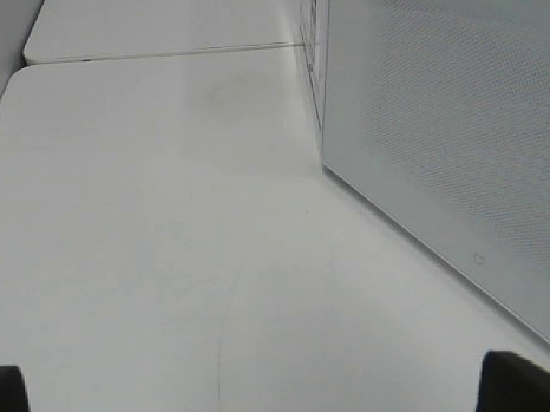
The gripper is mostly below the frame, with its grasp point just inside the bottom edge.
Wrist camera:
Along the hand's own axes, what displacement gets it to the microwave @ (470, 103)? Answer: 5.4 in to the right; 1.0 in up; 9.9 in forward
